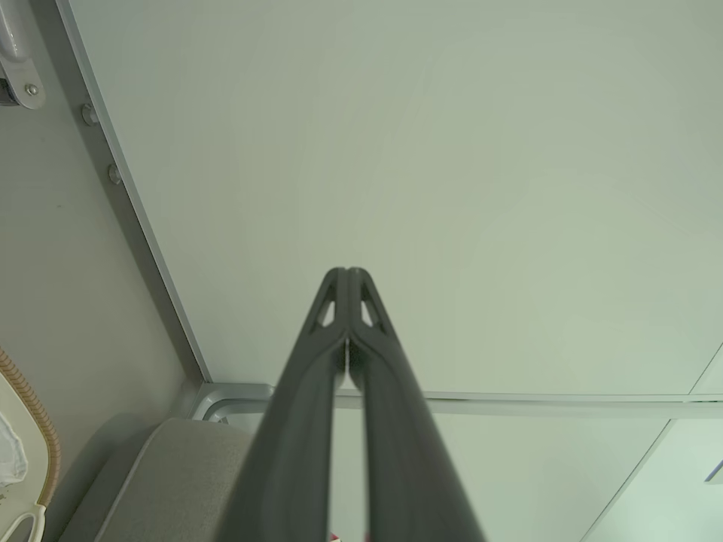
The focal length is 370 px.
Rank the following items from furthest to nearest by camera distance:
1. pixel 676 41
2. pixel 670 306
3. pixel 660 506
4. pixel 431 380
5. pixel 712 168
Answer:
pixel 660 506 > pixel 431 380 > pixel 670 306 > pixel 712 168 > pixel 676 41

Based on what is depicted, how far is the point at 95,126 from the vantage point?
60.2 centimetres

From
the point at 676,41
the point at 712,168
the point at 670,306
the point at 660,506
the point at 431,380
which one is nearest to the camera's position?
the point at 676,41

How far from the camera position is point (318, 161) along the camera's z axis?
0.57 m

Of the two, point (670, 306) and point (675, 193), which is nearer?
point (675, 193)

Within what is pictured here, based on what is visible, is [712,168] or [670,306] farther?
[670,306]

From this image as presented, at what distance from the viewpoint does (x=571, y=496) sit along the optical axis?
43.28 inches

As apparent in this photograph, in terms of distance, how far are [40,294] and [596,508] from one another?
1.49 meters

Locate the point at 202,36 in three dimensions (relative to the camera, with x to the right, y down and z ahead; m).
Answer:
(-0.217, -0.324, 0.475)

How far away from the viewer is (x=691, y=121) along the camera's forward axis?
50.1 centimetres

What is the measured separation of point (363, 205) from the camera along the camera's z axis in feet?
2.01

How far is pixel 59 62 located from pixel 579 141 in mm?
801

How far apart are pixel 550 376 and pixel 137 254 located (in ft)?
3.00

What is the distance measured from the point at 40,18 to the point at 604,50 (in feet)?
2.62

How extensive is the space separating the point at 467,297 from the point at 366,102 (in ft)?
1.31

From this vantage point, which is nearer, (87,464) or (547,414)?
(87,464)

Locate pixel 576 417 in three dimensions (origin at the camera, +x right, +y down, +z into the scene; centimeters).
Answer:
(50.3, 34.3, 88.9)

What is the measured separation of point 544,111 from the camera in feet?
1.67

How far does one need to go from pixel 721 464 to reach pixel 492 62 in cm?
115.8

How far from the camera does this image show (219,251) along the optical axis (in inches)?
26.65

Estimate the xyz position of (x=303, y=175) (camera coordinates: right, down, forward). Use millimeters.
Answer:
(-92, -156, 588)

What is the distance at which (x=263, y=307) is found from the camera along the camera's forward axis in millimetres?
749

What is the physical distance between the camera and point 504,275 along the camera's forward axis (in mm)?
672
